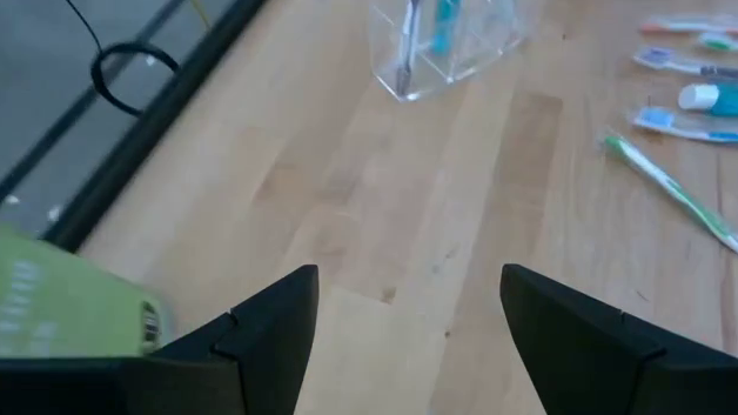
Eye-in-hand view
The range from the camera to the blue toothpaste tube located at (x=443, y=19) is 0.367 m.
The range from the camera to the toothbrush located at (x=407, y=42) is 0.341 m.
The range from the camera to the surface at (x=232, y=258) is 0.300 m.
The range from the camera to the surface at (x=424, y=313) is 0.279 m.
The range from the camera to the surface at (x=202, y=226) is 0.313 m.
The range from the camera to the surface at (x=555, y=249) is 0.301 m.
